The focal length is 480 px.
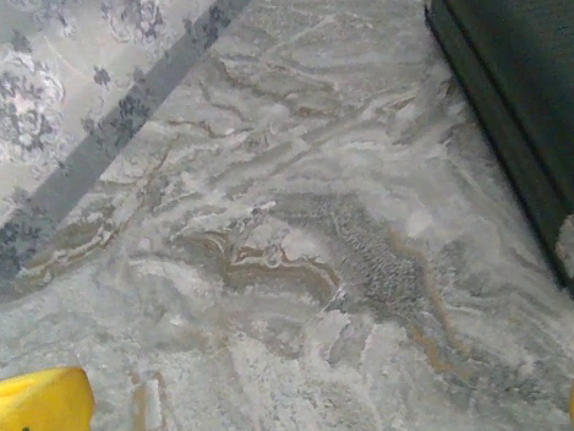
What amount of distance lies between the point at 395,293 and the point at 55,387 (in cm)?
13.6

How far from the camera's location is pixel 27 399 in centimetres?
7.9

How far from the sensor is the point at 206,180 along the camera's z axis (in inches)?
10.18

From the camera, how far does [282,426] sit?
17.3cm

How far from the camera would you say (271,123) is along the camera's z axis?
274mm

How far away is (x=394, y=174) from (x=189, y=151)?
0.118 metres

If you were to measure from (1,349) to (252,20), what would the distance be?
0.840 feet

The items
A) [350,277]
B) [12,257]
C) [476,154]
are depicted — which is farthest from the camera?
[12,257]

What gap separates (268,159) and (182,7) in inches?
7.32

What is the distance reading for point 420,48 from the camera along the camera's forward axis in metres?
0.282

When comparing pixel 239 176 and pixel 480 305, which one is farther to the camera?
pixel 239 176

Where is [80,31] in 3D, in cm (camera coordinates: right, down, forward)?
(-12.8, -11.4, 30.4)

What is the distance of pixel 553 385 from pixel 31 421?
6.13 inches

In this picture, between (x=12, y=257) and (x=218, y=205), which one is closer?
(x=218, y=205)

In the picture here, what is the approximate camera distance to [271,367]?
7.39 inches

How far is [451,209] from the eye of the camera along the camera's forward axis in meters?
0.210

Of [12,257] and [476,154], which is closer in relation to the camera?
[476,154]

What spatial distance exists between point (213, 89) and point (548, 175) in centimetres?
21.2

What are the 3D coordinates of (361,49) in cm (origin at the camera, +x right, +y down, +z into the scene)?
(4.6, -10.3, 29.4)

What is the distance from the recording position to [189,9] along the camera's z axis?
0.376 meters

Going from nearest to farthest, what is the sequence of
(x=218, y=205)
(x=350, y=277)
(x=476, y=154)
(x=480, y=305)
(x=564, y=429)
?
1. (x=564, y=429)
2. (x=480, y=305)
3. (x=350, y=277)
4. (x=476, y=154)
5. (x=218, y=205)

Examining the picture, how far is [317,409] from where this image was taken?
17.4 cm

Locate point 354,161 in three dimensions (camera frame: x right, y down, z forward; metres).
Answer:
(0.034, -0.027, 0.241)
